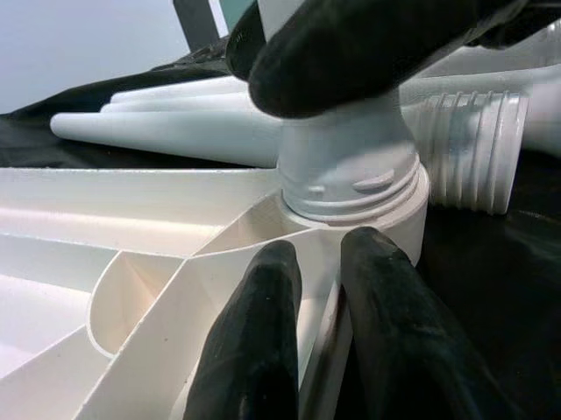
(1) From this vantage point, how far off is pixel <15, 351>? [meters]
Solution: That's 0.162m.
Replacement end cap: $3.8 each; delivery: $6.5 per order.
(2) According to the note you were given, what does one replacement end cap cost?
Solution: $3.8 each
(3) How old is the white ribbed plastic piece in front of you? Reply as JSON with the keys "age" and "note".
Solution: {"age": null, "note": "The photo can't show how old the piece is."}
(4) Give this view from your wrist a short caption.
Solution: White plastic parts on black sheeting
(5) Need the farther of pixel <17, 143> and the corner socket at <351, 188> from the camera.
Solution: Pixel <17, 143> is deeper.
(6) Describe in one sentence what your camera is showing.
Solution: Black gripper fingers are close to a white ribbed plastic piece with a white tubular part standing in its round corner, while more white tubes lie on black sheeting behind.
